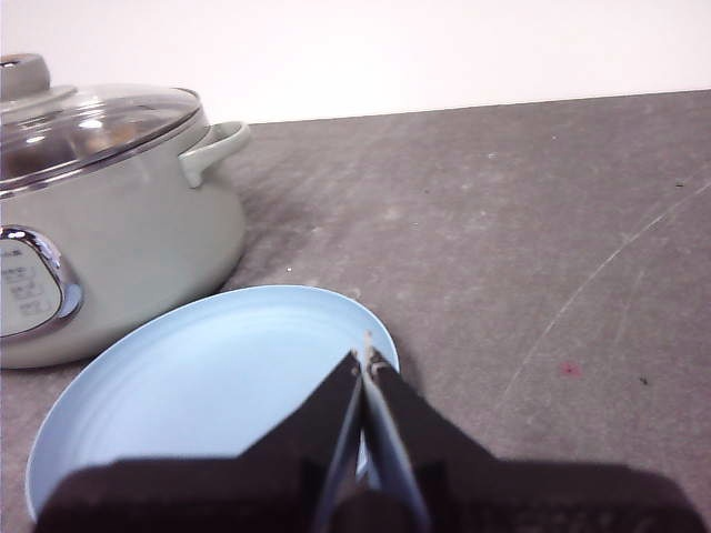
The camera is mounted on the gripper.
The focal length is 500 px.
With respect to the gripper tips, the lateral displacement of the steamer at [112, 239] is 15.7 cm left.
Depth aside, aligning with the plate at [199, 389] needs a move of 10.1 cm left and 11.2 cm down.
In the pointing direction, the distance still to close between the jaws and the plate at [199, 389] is 14.6 cm.
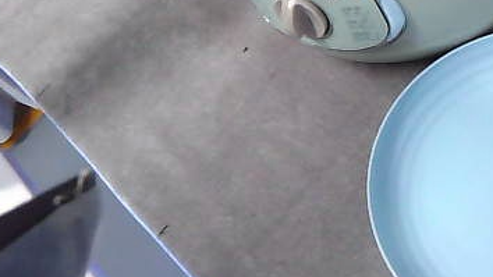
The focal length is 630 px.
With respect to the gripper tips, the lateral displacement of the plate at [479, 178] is 9.6 cm right.
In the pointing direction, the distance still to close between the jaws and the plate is 21.8 cm.
